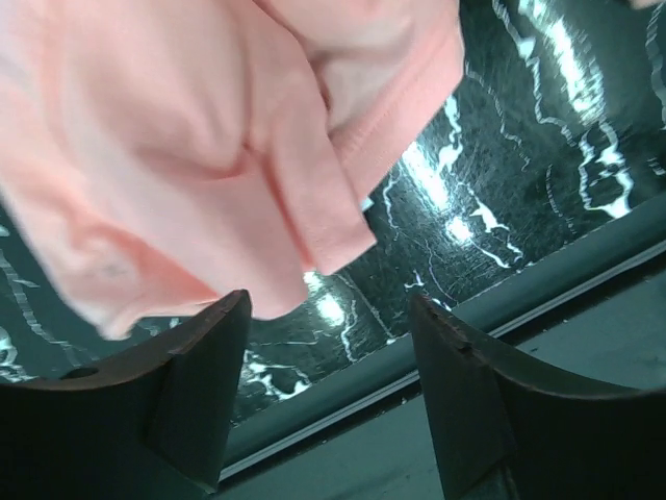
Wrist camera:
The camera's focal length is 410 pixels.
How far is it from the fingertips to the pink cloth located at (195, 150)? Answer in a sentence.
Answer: The fingertips are 0.081m from the pink cloth located at (195, 150).
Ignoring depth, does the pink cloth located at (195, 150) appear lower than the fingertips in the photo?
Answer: No.
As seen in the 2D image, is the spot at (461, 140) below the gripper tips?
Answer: No.
